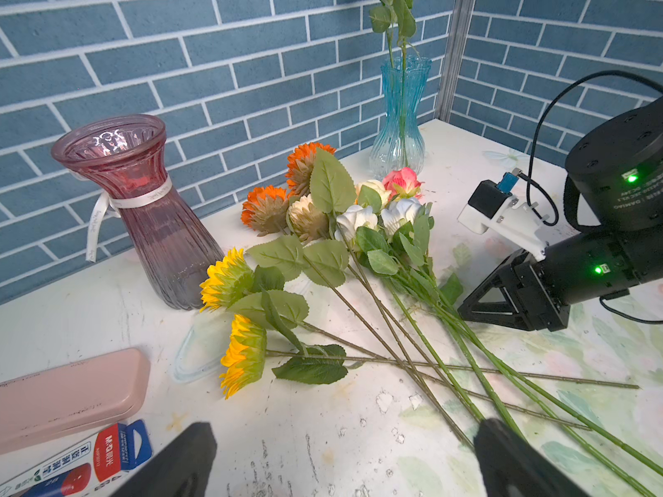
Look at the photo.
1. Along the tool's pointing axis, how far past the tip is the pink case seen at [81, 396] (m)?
0.144
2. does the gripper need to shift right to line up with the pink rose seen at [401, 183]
Yes.
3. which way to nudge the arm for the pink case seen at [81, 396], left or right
left
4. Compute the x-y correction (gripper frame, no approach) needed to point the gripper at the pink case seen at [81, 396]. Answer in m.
left: 0.281, down: 0.161
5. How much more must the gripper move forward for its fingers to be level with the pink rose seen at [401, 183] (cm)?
42.3
